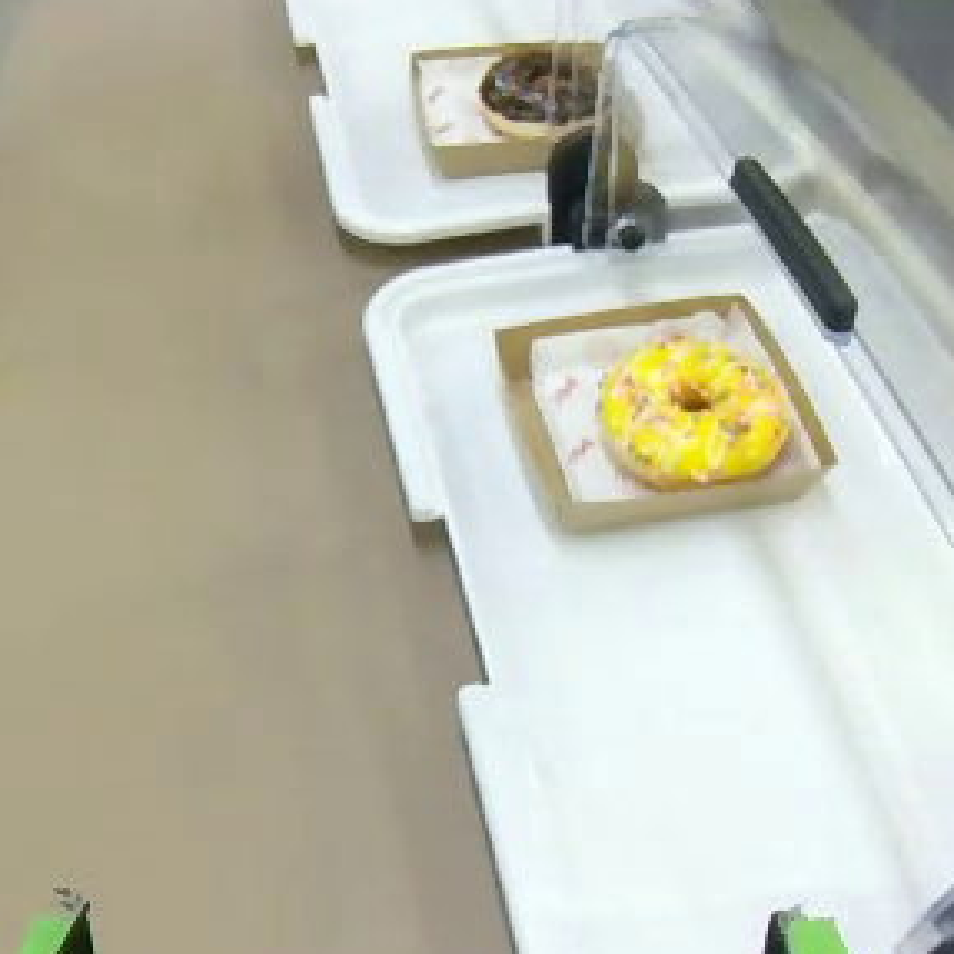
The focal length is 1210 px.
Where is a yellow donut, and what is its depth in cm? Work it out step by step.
Position in the image: (689, 410)
Endpoints: (603, 413), (789, 413)
Span in the image = 789 − 603 = 186 px
True span ≈ 9.3 cm
Depth = focal length × true span ÷ span in the image = 1210 × 9.3 ÷ 186 = 60.5 cm
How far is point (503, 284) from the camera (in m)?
0.661
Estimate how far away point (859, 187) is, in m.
0.430
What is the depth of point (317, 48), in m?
0.853
